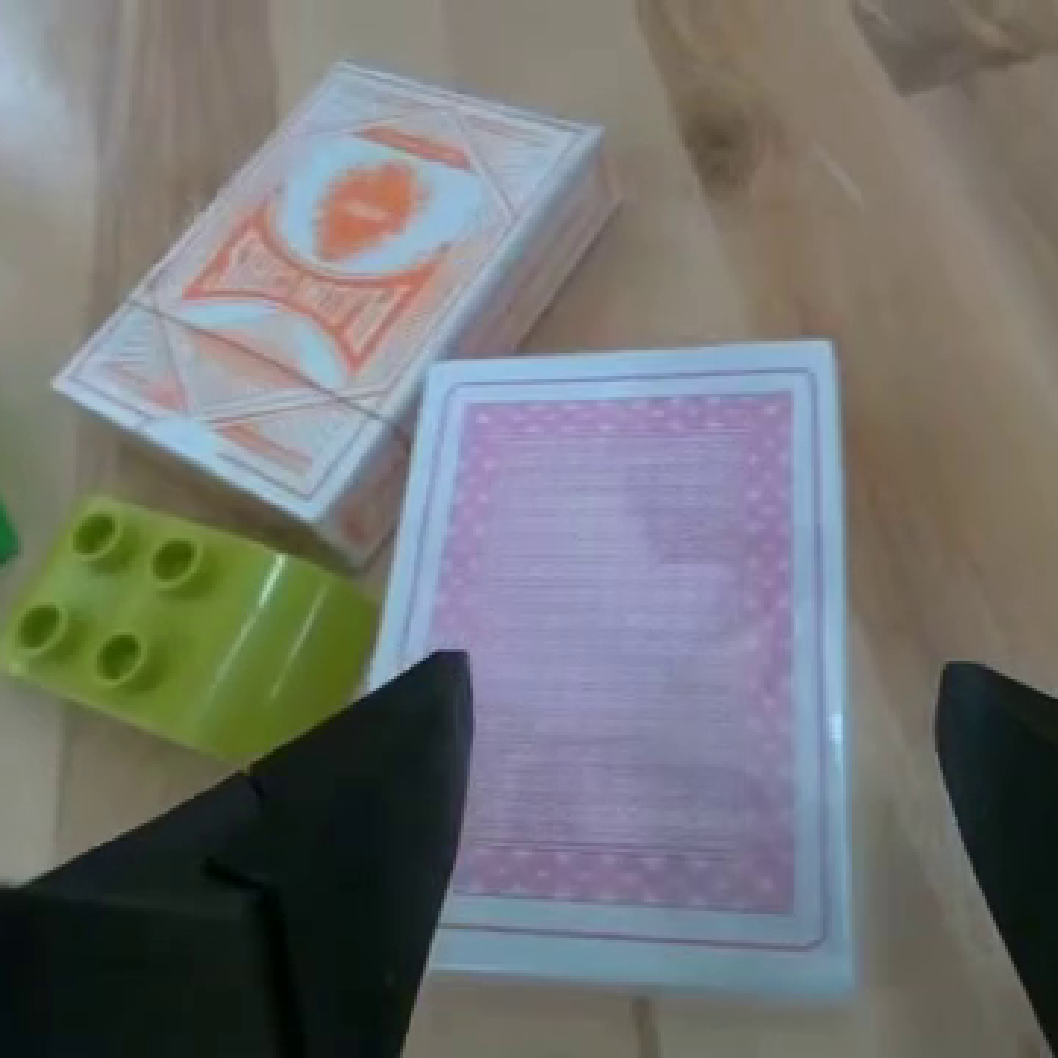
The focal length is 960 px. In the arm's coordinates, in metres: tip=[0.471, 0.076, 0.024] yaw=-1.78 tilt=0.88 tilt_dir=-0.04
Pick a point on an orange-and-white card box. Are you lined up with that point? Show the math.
Orange-and-white card box: pixel (377, 254)
Where the gripper would land if lowered vertically: (723, 727)
Error right in the image ≈ -0.057 m
Error up in the image ≈ 0.088 m
Image right, in the arm's axes = (cos(yaw), sin(yaw)) = (cos(-1.78), sin(-1.78)) = (-0.208, -0.978)
Image up, in the arm's axes = (-sin(yaw), cos(yaw)) = (0.978, -0.208)
Move = error right · image right + error up · image up = -0.057 · (-0.208, -0.978) + 0.088 · (0.978, -0.208) = (0.098, 0.037) m
Goal = tip + move = (0.471, 0.076) + (0.098, 0.037) = (0.569, 0.113) m
Distance to move = √(0.098² + 0.037²) = 0.105 m
Lined up (within 0.02 m)? 0.105 ≥ 0.02, so no
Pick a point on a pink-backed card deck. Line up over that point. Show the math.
Pink-backed card deck: pixel (621, 545)
Where the gripper would land if lowered vertically: (723, 727)
Error right in the image ≈ -0.013 m
Error up in the image ≈ 0.026 m
Image right, in the arm's axes = (cos(yaw), sin(yaw)) = (cos(-1.78), sin(-1.78)) = (-0.208, -0.978)
Image up, in the arm's axes = (-sin(yaw), cos(yaw)) = (0.978, -0.208)
Move = error right · image right + error up · image up = -0.013 · (-0.208, -0.978) + 0.026 · (0.978, -0.208) = (0.028, 0.007) m
Goal = tip + move = (0.471, 0.076) + (0.028, 0.007) = (0.499, 0.083) m
Distance to move = √(0.028² + 0.007²) = 0.029 m
Lined up already (within 0.02 m)? 0.029 ≥ 0.02, so no
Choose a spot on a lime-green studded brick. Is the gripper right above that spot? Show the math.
Lime-green studded brick: pixel (183, 630)
Where the gripper would land if lowered vertically: (723, 727)
Error right in the image ≈ -0.079 m
Error up in the image ≈ 0.019 m
Image right, in the arm's axes = (cos(yaw), sin(yaw)) = (cos(-1.78), sin(-1.78)) = (-0.208, -0.978)
Image up, in the arm's axes = (-sin(yaw), cos(yaw)) = (0.978, -0.208)
Move = error right · image right + error up · image up = -0.079 · (-0.208, -0.978) + 0.019 · (0.978, -0.208) = (0.035, 0.073) m
Goal = tip + move = (0.471, 0.076) + (0.035, 0.073) = (0.506, 0.149) m
Distance to move = √(0.035² + 0.073²) = 0.081 m
Lined up (within 0.02 m)? 0.081 ≥ 0.02, so no
